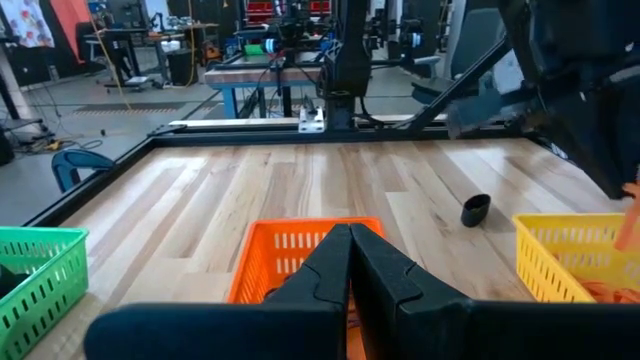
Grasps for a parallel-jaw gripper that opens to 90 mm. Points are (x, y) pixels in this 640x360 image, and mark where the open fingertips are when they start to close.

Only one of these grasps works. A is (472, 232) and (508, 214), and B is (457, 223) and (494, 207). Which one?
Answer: B

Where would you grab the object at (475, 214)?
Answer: [[460, 206], [492, 223]]

